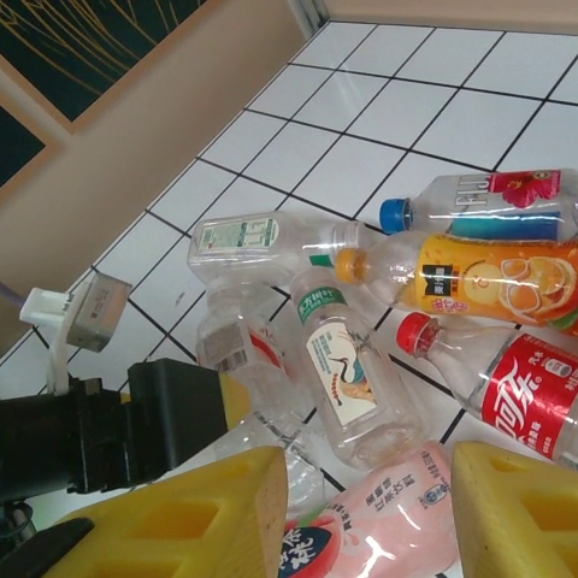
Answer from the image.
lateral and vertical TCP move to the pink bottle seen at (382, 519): 1.1 cm right, 15.1 cm down.
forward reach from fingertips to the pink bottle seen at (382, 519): 10.7 cm.
